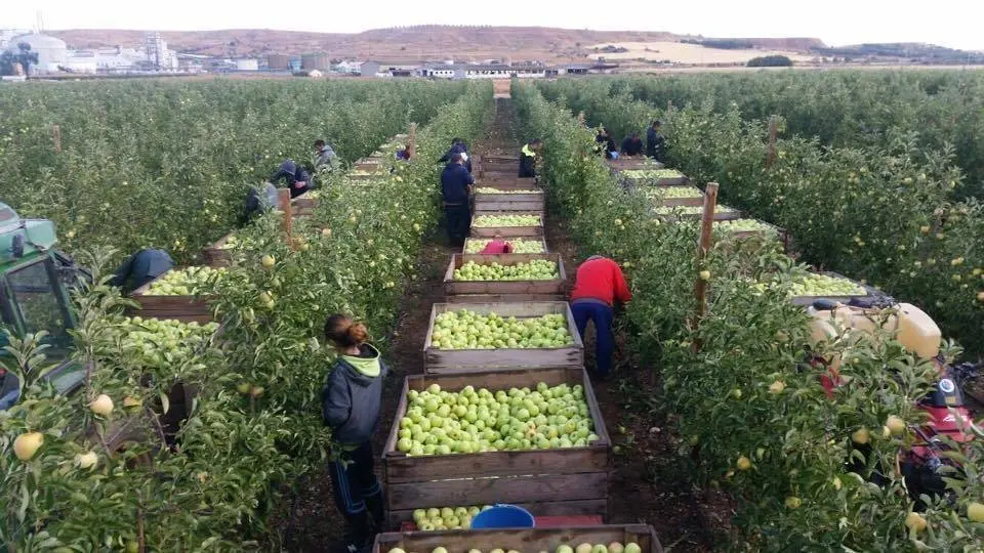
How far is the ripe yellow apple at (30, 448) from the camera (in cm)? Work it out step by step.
Edge pixels: (13, 445), (42, 445)
Physical size ≈ 10.3 cm
Size in the image = 42 − 13 = 29 px
Focal length ≈ 690 px
Distance = focal length × physical size ÷ size in the image = 690 × 10.3 ÷ 29 = 245.1 cm
